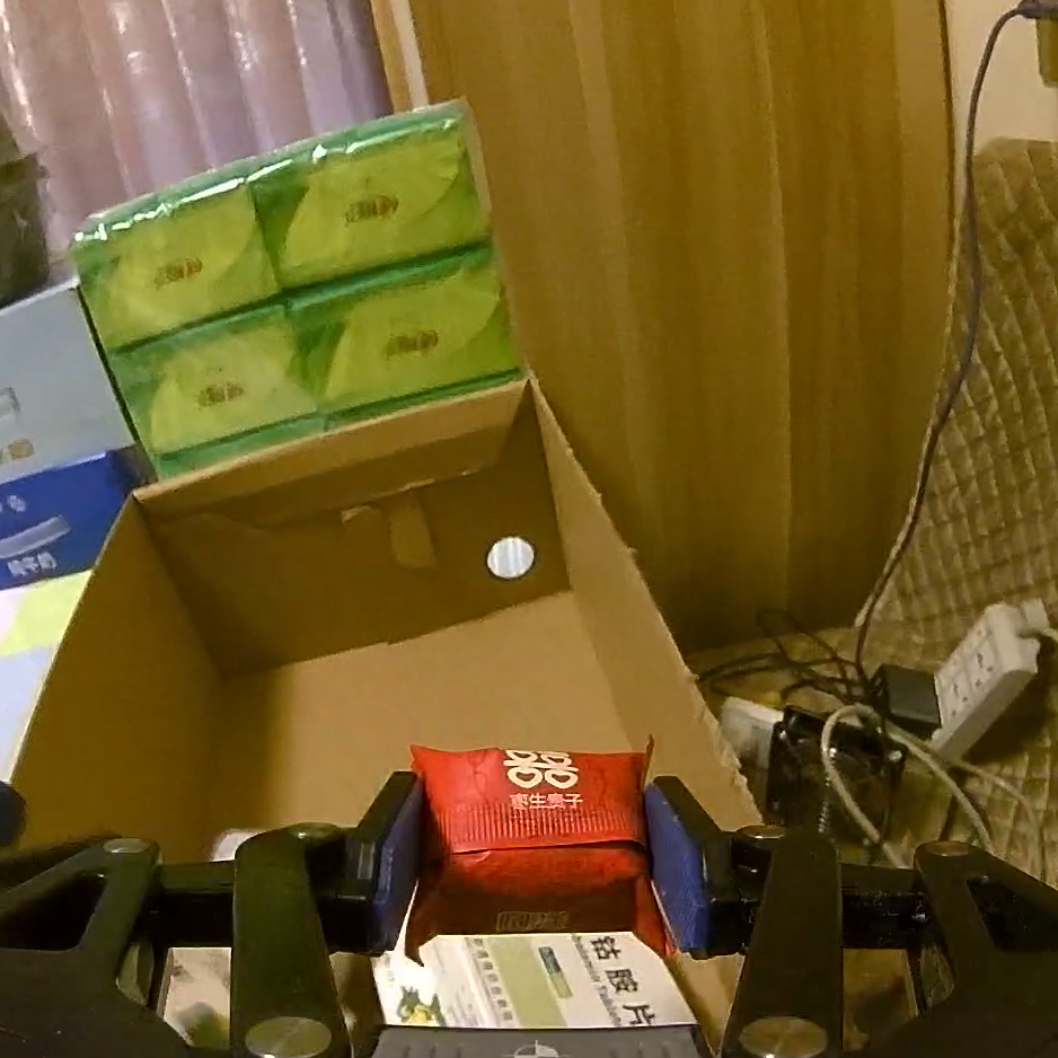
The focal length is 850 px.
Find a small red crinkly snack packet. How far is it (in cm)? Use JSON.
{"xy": [534, 838], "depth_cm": 12.7}
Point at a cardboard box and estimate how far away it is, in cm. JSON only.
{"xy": [14, 395], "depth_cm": 50.7}
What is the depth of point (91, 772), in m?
0.285
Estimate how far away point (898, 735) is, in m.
0.663
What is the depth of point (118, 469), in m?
0.556
